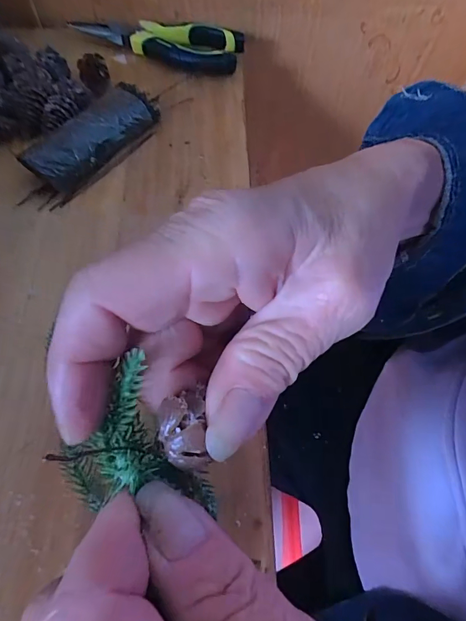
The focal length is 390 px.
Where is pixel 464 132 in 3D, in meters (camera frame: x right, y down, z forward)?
(0.128, -0.098, 0.214)

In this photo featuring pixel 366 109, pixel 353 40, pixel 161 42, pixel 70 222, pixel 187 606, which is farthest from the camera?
pixel 366 109

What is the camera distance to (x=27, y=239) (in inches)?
9.95

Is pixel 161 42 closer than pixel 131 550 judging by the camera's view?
No

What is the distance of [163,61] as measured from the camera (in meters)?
0.346

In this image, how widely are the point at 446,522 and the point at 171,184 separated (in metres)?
0.277

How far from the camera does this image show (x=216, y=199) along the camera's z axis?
10.5 centimetres

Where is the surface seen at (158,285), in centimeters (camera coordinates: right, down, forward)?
(-1.9, -0.7, 10.0)

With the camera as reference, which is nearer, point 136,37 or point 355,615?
point 355,615

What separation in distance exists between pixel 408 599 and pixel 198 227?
25.9 centimetres

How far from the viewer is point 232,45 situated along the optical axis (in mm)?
357

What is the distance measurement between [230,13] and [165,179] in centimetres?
21.3

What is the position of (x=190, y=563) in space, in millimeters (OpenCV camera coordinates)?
(-10, 61, 93)

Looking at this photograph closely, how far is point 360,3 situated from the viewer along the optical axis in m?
0.363

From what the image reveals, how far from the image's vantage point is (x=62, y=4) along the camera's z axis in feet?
1.200

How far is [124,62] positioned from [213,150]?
5.75 inches

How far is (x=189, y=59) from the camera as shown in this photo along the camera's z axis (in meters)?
0.340

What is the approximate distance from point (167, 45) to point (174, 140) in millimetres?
111

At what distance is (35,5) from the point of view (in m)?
0.365

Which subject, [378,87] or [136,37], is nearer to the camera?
[136,37]

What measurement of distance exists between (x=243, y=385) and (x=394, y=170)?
10.5cm

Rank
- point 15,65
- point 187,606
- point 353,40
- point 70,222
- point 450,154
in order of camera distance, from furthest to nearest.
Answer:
point 353,40 → point 15,65 → point 70,222 → point 450,154 → point 187,606

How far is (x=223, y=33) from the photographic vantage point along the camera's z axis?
0.355m
